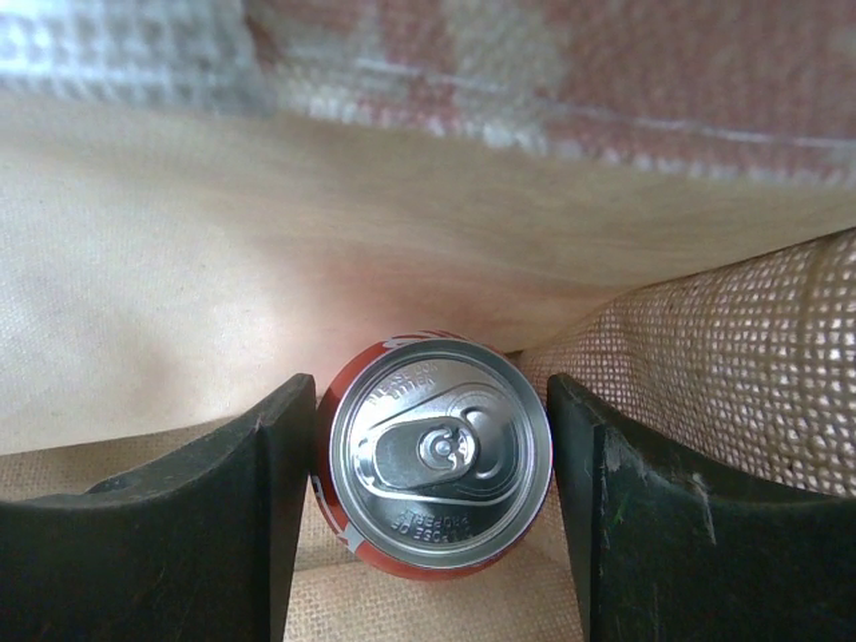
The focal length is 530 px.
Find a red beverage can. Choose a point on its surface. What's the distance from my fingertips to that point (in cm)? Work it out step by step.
Where the fingertips would meet: at (432, 384), depth ≈ 15.0 cm
Red beverage can: at (435, 455), depth ≈ 11.8 cm
Forward = object depth - fingertip depth = 11.8 - 15.0 = -3.2 cm
Right of the fingertips ≈ 0.1 cm
Down from the fingertips ≈ 1.3 cm
Straight-line distance = sqrt(forward^2 + right^2 + down^2) = sqrt((-3.2)^2 + 0.1^2 + 1.3^2) = 3.5 cm
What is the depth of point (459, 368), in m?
0.121
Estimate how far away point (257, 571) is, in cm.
9.4
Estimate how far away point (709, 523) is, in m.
0.060
